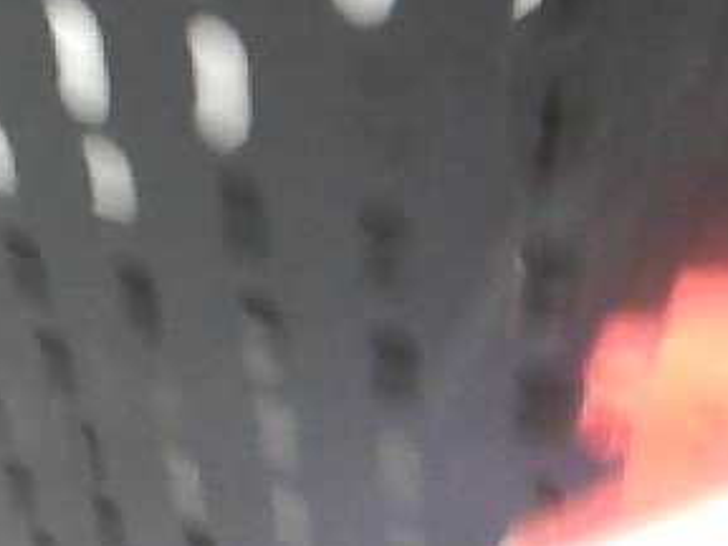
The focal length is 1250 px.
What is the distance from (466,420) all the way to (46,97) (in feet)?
0.208

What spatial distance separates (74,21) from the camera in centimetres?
13.9

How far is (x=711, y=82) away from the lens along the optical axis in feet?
0.382

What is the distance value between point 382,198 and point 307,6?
2.3 cm

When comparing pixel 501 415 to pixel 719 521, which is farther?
pixel 501 415

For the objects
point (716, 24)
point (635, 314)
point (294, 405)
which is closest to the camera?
point (716, 24)

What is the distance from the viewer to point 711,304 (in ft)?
0.421

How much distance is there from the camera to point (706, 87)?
0.117 meters

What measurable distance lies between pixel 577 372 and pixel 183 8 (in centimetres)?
6.0

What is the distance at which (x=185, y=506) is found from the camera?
7.28 inches

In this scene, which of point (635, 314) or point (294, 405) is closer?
point (635, 314)

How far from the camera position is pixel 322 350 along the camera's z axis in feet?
0.505

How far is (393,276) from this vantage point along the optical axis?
14.4cm

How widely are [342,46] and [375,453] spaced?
0.057 metres

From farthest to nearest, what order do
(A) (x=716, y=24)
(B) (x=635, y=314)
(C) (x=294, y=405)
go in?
(C) (x=294, y=405) > (B) (x=635, y=314) > (A) (x=716, y=24)

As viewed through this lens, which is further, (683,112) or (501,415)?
(501,415)

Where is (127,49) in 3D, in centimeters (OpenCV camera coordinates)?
(-2.6, -2.4, 13.8)

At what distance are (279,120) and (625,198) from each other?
0.037m

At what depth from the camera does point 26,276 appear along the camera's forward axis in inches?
6.61

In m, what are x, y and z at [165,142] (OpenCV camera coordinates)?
(-0.023, -0.015, 0.143)

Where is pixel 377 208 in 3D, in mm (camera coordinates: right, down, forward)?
(2, -7, 138)

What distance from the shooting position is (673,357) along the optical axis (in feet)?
0.423
